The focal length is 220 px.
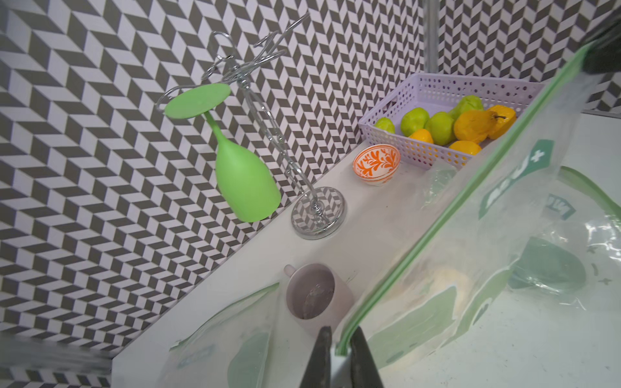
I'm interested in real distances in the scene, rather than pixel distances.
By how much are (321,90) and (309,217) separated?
304 millimetres

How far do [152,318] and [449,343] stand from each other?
2.131 ft

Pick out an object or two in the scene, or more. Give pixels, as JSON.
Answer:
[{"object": "green zip", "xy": [437, 231]}]

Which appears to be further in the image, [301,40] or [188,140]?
[301,40]

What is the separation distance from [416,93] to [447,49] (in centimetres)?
16.3

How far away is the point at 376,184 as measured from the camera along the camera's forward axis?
0.522 meters

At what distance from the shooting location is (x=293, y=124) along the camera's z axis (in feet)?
1.789

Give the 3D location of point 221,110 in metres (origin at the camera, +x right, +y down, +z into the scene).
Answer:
(-0.217, -0.185, 0.443)

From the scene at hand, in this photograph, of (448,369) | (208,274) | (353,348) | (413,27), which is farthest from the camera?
(413,27)

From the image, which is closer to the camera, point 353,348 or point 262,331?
point 353,348

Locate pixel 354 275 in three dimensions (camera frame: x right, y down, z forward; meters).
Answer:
(0.051, 0.122, 0.415)

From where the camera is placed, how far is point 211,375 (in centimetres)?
39.2

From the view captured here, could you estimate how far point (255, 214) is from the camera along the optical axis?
13.19 inches

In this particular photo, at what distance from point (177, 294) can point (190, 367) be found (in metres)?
0.185

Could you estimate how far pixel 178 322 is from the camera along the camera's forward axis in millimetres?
499

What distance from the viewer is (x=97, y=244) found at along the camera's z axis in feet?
1.344

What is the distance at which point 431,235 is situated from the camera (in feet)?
0.244

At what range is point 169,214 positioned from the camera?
0.462 m
